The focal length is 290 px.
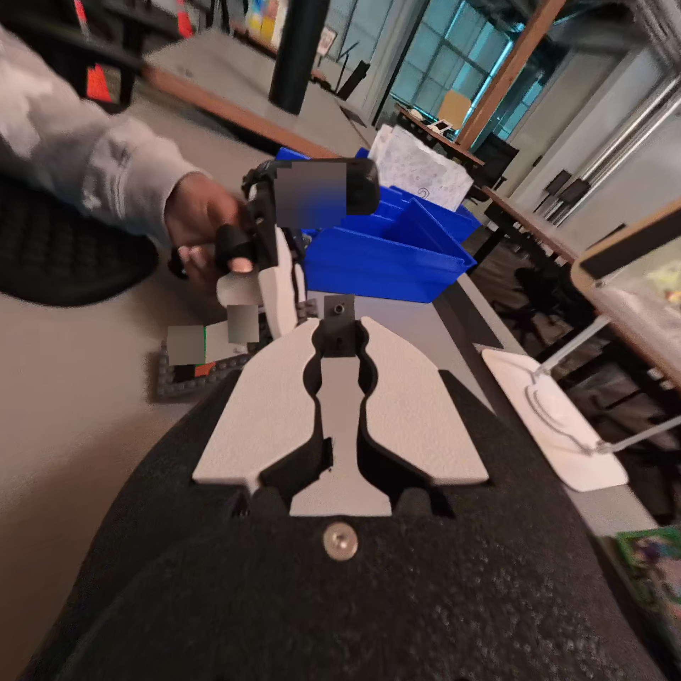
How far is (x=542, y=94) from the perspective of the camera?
4526mm

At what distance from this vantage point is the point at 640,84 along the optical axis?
11.812 feet

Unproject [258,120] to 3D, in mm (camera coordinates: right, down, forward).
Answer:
(-182, -490, 635)

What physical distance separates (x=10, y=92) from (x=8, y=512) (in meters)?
0.32

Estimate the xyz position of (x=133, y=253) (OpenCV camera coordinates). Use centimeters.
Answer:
(-20.4, -8.6, 28.2)

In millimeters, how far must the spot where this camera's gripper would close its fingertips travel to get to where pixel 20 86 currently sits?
345

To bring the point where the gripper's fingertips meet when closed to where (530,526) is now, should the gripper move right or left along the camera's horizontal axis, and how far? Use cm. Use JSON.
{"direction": "right", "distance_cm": 3.7}

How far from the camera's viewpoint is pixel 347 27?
496.4 centimetres

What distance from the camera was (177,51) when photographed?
0.70m

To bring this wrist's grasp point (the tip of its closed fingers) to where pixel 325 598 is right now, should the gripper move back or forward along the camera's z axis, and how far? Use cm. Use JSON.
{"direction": "back", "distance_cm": 10.1}

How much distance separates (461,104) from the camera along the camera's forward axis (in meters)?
2.71

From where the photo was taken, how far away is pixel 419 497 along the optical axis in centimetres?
5.9

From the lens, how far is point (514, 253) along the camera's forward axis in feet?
15.88

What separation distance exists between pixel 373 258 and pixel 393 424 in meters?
0.33

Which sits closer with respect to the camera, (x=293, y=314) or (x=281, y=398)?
(x=281, y=398)

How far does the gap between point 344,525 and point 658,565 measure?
431 millimetres

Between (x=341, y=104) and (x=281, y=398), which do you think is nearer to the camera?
(x=281, y=398)

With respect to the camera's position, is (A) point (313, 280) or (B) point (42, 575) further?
(A) point (313, 280)

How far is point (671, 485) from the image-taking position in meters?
1.58

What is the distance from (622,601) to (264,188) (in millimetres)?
490

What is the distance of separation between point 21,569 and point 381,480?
0.20 m

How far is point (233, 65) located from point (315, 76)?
192.6cm

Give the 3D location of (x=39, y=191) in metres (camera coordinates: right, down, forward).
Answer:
(-0.293, -0.145, 0.278)

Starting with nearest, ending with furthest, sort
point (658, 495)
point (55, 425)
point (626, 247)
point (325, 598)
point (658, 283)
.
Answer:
point (325, 598), point (55, 425), point (658, 283), point (626, 247), point (658, 495)

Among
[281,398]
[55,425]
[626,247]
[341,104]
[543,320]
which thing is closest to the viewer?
[281,398]

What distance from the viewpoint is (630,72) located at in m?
3.52

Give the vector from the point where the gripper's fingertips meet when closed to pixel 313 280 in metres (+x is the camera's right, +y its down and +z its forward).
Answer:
(-0.036, -0.071, 0.234)
